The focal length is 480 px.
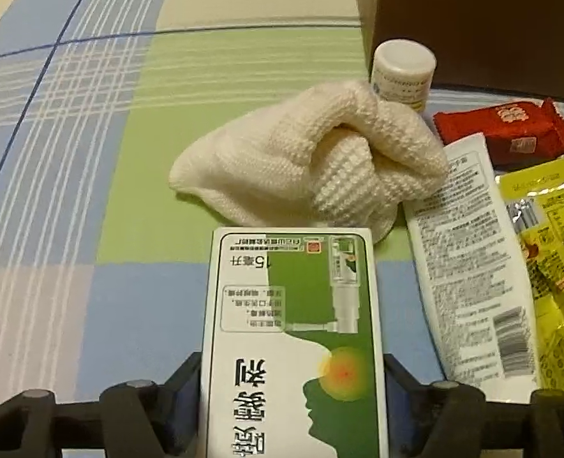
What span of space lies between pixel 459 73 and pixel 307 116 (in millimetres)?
135

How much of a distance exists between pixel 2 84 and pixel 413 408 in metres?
0.307

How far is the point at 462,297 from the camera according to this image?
166 millimetres

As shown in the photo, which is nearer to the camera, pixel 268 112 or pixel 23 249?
pixel 268 112

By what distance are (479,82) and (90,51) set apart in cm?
24.2

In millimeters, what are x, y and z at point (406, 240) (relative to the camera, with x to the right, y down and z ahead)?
(53, 5, 198)

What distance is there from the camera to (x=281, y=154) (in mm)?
157

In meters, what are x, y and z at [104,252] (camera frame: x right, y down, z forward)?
(-0.078, 0.010, 0.198)

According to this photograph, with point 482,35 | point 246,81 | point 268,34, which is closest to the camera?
point 482,35

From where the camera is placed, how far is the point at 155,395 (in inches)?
3.92

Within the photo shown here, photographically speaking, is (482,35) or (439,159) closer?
(439,159)

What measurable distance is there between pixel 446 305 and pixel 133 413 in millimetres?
122

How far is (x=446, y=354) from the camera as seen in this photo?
6.17 inches

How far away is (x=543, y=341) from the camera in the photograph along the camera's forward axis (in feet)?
0.491

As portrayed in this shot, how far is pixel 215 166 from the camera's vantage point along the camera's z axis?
7.14 inches

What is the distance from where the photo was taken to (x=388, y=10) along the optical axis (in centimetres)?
21.3

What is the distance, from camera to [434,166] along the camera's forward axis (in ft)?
0.552

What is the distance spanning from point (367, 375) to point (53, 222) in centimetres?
16.1

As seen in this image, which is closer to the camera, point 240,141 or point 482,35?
point 240,141

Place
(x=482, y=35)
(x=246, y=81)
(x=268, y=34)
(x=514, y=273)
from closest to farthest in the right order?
(x=514, y=273)
(x=482, y=35)
(x=246, y=81)
(x=268, y=34)

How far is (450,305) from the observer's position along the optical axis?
166 millimetres

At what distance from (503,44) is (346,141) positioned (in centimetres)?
13.1

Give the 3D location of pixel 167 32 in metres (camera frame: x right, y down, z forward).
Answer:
(-0.075, -0.128, 0.286)
